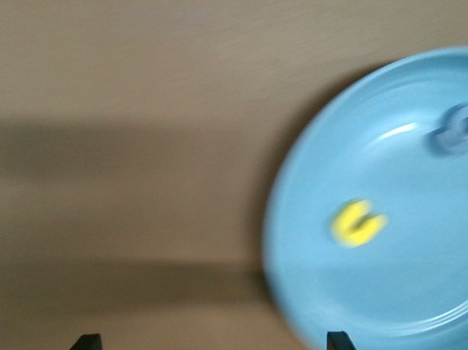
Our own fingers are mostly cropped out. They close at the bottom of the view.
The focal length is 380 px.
> The small blue-grey letter at 456,129 is to the right of the end effector, true?
yes
> How far is the small yellow letter at 357,224 laterally from where the fingertips are in mm? Reply in plain English.
That's 82 mm to the right.
> Looking at the wrist camera feed, what's the up/down separation between the small yellow letter at 357,224 and the gripper's pointing line in mm? Reply in plain English.
Estimate: 36 mm up.
> How much further along its pointing direction must the tool tip go to reach the level of the small blue-grey letter at 456,129 in mm? Reply in plain English.
64 mm in the pointing direction.
> Give me the depth of the small yellow letter at 357,224. (Unit: mm) Reply in plain English.
About 229 mm.
